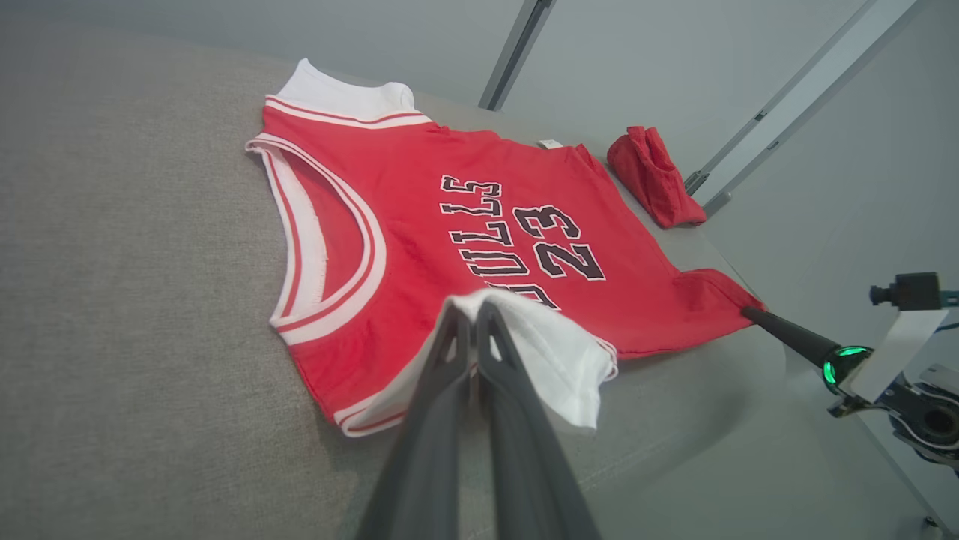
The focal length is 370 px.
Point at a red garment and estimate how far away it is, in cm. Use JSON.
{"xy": [637, 156], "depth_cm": 52.9}
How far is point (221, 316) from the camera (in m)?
0.193
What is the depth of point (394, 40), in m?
0.665
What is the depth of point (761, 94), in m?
1.126
